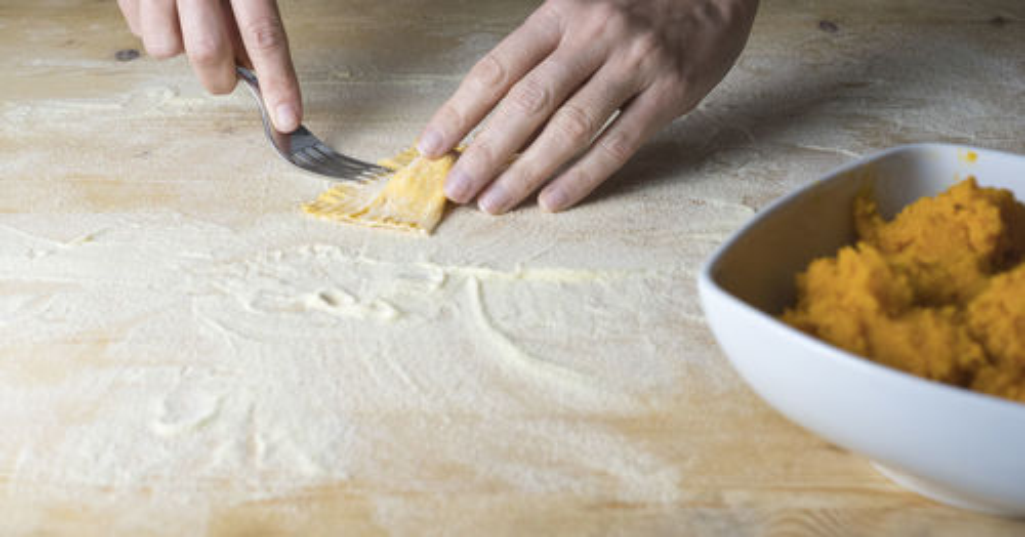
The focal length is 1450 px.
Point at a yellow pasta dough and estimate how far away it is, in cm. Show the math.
Location: (392, 195)
Edges: (304, 210), (443, 183)
Size in the image = √((443 - 304)² + (210 - 183)²) = 142 px
Real size ≈ 6.4 cm
Distance from the camera = focal length × real size / size in the image = 1450 × 6.4 / 142 = 65.4 cm
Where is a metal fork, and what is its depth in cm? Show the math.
Location: (308, 146)
Edges: (236, 70), (363, 179)
Size in the image = √((363 - 236)² + (179 - 70)²) = 167 px
Real size ≈ 8.1 cm
Distance from the camera = focal length × real size / size in the image = 1450 × 8.1 / 167 = 70.3 cm
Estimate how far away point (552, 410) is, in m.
0.539
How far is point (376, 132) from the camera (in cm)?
73.7
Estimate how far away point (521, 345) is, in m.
0.570
